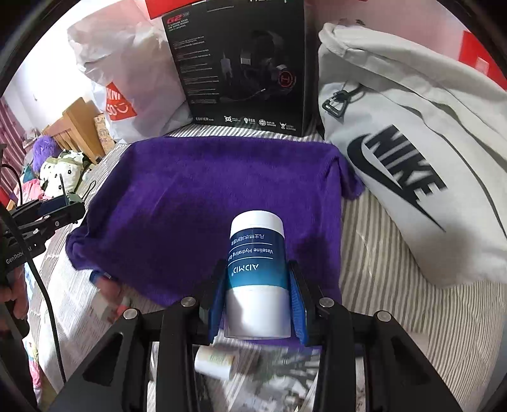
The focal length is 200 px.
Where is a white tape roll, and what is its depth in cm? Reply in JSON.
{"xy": [212, 362], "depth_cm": 12.0}
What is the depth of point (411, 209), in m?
0.147
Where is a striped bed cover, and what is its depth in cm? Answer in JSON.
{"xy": [367, 238], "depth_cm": 19.1}
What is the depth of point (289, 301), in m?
0.094
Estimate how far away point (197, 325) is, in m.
0.066
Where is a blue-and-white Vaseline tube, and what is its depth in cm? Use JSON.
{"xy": [257, 298], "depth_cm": 8.7}
